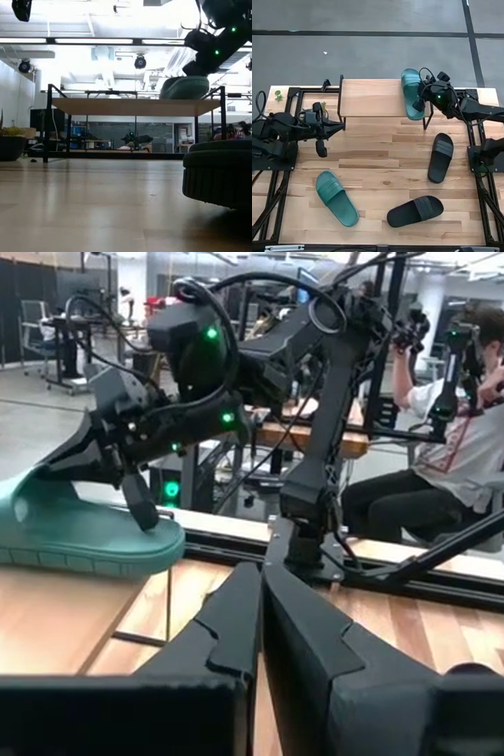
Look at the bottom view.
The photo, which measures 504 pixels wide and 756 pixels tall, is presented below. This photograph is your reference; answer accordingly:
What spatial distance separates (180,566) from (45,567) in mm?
333

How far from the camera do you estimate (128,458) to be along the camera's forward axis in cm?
43.2

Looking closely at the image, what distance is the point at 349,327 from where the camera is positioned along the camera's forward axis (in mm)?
568

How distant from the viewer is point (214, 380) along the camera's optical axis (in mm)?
415

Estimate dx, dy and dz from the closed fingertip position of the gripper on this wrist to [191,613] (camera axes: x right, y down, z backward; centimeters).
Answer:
(-9.1, 13.6, -52.8)

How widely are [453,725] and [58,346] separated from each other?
639.1 centimetres

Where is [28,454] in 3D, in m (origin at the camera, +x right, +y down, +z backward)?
(-1.904, -0.423, -3.751)

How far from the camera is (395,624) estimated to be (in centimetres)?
66.3

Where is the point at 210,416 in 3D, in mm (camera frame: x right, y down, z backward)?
(-39, -81, -421)

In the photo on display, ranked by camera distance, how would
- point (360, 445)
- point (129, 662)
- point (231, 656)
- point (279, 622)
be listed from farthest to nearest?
1. point (360, 445)
2. point (129, 662)
3. point (279, 622)
4. point (231, 656)

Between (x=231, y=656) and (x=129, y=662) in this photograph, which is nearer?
(x=231, y=656)

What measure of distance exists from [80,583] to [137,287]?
215.19 inches

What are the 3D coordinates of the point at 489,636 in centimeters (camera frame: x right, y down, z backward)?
(33.9, 19.0, -66.4)

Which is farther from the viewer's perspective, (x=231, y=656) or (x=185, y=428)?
(x=185, y=428)

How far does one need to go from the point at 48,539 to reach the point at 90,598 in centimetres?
7.0

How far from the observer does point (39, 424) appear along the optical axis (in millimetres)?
4520

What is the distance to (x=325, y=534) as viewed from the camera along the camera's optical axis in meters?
0.741

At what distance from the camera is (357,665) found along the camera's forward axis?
62mm

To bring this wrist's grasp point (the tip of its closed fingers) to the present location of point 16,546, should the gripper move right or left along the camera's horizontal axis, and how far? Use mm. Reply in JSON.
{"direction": "left", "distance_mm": 224}

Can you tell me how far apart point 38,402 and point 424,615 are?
545.4 centimetres

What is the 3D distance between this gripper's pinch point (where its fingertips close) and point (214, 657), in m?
0.048

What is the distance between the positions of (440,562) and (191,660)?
71.9 cm

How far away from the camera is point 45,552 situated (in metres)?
0.411

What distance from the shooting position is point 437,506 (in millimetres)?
1746

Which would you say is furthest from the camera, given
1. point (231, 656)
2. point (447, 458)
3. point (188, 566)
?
point (447, 458)

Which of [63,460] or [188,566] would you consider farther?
[188,566]

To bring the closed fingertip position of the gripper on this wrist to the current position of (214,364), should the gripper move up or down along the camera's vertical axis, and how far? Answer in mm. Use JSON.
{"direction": "up", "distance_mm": 145}
